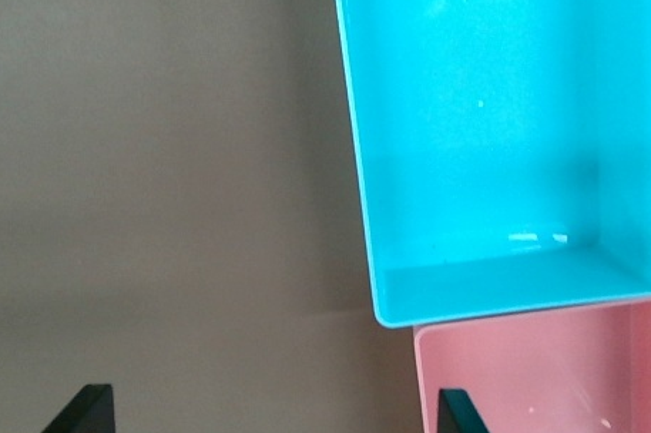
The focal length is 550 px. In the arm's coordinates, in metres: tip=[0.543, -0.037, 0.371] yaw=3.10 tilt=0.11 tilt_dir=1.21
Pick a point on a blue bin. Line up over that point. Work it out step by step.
Blue bin: pixel (507, 9)
Where the gripper would land: (314, 178)
Error right in the picture ≈ 0.175 m
Error up in the picture ≈ 0.153 m
Picture right, in the arm's axes = (cos(yaw), sin(yaw)) = (cos(3.10), sin(3.10)) = (-0.999, 0.042)
Picture up, in the arm's axes = (-sin(yaw), cos(yaw)) = (-0.042, -0.999)
Move = error right × picture right + error up × picture up = 0.175 × (-0.999, 0.042) + 0.153 × (-0.042, -0.999) = (-0.181, -0.145) m
Target = tip + move = (0.543, -0.037) + (-0.181, -0.145) = (0.362, -0.182) m
Length of the move = √((-0.181)² + (-0.145)²) = 0.232 m
Lined up to begin with (within 0.02 m)? 0.232 ≥ 0.02, so no
